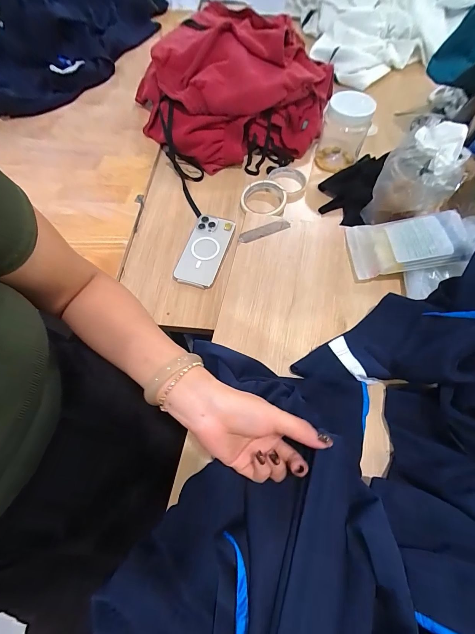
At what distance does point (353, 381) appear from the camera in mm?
398

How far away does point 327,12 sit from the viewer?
93.4 centimetres

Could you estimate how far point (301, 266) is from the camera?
511 mm

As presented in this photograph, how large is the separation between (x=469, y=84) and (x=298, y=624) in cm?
95.1

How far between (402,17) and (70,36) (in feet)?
3.03

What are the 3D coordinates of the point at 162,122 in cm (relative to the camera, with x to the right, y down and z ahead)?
(-16.7, -43.2, 66.5)

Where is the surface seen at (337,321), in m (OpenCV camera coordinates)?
(0.156, 0.008, 0.459)

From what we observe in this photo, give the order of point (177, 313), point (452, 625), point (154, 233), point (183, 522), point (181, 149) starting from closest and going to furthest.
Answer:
point (452, 625) < point (183, 522) < point (177, 313) < point (154, 233) < point (181, 149)

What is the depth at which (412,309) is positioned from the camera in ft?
1.31

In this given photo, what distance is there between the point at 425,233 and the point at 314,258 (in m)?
0.17

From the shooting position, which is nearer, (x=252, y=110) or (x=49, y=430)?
(x=49, y=430)

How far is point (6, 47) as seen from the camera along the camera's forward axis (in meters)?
0.83

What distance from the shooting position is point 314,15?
94.2cm

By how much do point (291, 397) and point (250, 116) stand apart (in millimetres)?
602

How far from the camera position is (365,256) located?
1.626 feet

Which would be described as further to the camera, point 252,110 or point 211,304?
point 252,110

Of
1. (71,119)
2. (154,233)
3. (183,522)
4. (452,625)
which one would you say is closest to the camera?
(452,625)

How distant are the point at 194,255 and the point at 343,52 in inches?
30.93

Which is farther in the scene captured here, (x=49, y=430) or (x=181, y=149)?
(x=181, y=149)

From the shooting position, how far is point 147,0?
97.3 centimetres

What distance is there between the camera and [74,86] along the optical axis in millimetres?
780

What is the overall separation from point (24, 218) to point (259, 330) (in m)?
0.32

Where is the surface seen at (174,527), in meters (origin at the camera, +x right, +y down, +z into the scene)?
(-0.067, 0.223, 0.302)
